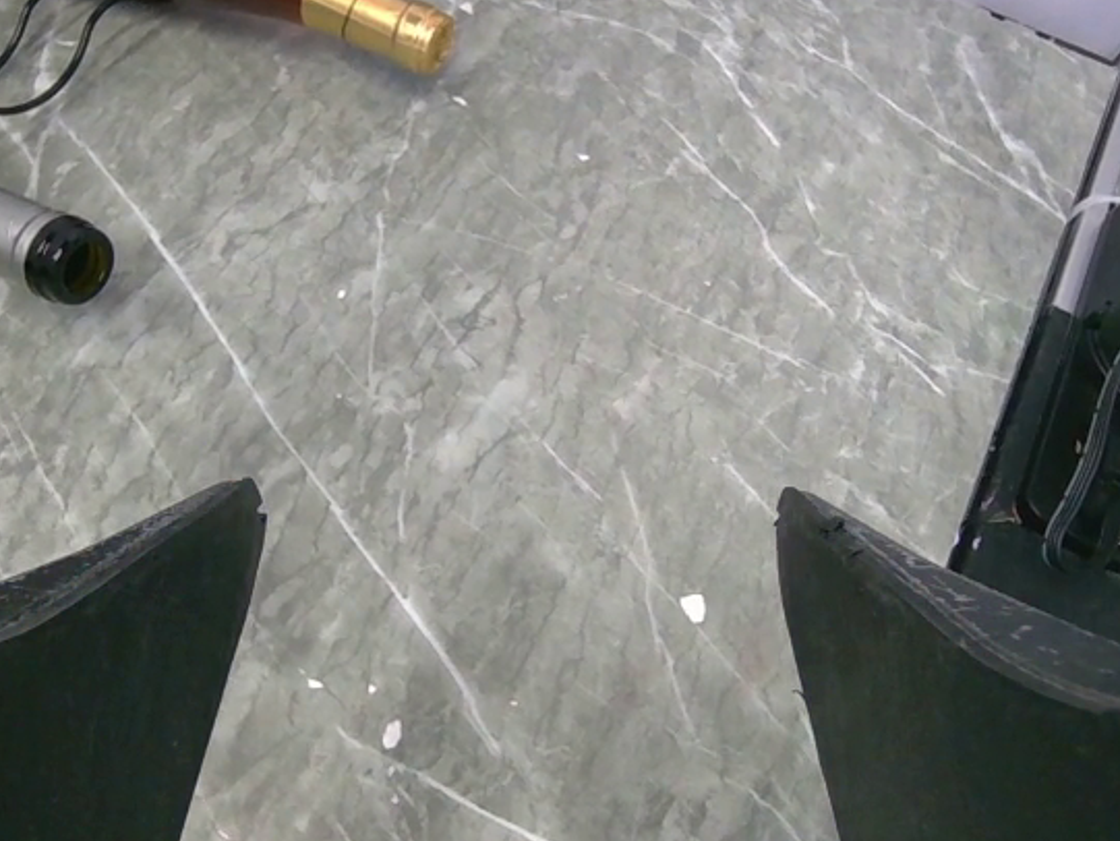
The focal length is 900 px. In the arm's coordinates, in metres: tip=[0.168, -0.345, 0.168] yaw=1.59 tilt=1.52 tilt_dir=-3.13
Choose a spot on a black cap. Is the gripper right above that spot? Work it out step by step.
Black cap: at (69, 259)
Going straight down, the gripper lands at: (473, 751)
Gap right in the image ~ -0.142 m
Gap up in the image ~ 0.132 m
Image right, in the arm's axes = (cos(yaw), sin(yaw)) = (cos(1.59), sin(1.59)) = (-0.019, 1.000)
Image up, in the arm's axes = (-sin(yaw), cos(yaw)) = (-1.000, -0.019)
Move = gap right * image right + gap up * image up = -0.142 * (-0.019, 1.000) + 0.132 * (-1.000, -0.019) = (-0.129, -0.145) m
Target = tip + move = (0.168, -0.345) + (-0.129, -0.145) = (0.039, -0.490) m
Distance to move = sqrt((-0.129)**2 + (-0.145)**2) = 0.194 m
Lined up (within 0.02 m)? 0.194 >= 0.02, so no
